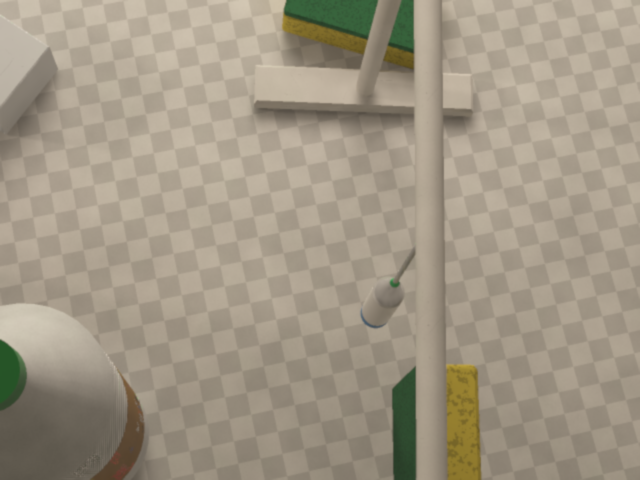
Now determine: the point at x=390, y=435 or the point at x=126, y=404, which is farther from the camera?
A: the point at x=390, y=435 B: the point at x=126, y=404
A
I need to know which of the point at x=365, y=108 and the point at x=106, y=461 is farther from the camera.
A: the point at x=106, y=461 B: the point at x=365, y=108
B
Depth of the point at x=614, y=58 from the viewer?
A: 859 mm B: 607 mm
A
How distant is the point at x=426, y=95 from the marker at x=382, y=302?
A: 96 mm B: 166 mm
B
